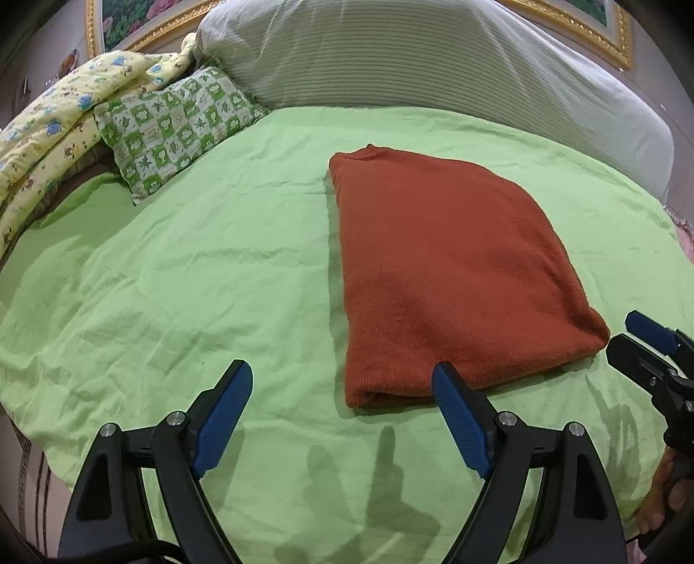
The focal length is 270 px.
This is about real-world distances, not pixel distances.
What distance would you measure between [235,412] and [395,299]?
0.374 feet

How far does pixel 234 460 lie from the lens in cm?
12.9

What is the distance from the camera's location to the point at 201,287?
220 mm

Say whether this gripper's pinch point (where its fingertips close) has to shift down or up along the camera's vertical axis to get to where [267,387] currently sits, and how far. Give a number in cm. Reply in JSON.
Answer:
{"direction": "down", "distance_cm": 2.9}

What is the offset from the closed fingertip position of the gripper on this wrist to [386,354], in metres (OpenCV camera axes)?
(0.025, 0.001, 0.014)

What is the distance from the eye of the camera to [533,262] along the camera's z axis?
0.179 meters

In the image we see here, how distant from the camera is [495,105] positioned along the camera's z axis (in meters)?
0.368

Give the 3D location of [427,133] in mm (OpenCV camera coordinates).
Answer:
(149, -277, 390)

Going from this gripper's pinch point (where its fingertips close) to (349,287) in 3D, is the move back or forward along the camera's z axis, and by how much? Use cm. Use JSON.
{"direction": "forward", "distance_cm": 4.8}

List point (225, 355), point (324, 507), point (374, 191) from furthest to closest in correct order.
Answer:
1. point (374, 191)
2. point (225, 355)
3. point (324, 507)

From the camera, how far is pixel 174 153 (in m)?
0.373

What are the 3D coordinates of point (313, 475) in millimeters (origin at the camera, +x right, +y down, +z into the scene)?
(-17, 105, 125)

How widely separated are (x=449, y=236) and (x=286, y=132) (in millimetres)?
383

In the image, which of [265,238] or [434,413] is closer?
[434,413]

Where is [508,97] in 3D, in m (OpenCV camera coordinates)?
(0.325, -0.381, 0.340)

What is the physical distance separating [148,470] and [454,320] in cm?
23.4

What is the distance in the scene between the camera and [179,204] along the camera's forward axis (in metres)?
0.316

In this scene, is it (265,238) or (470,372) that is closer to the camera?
(470,372)

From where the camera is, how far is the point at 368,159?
0.309 metres

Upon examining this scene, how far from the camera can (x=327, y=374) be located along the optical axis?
0.167 m

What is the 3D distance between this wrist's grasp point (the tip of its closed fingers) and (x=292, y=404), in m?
0.054

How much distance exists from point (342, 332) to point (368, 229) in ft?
0.275

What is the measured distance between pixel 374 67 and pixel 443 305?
1.819ft

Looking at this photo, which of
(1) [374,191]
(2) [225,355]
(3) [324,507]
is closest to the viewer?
(3) [324,507]

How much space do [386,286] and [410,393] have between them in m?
0.069

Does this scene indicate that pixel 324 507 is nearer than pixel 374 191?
Yes

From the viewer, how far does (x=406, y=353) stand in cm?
14.5
